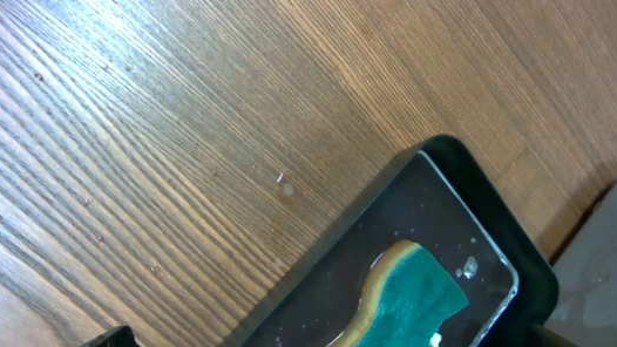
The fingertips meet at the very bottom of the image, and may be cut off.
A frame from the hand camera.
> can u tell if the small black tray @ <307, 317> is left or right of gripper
left
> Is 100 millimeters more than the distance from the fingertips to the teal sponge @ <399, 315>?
nope
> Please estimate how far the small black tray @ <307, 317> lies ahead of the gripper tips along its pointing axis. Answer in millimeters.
approx. 141 millimeters
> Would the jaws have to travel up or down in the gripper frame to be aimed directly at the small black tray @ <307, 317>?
down
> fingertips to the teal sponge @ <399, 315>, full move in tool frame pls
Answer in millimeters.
right by 49 millimeters, then down by 111 millimeters, then forward by 137 millimeters
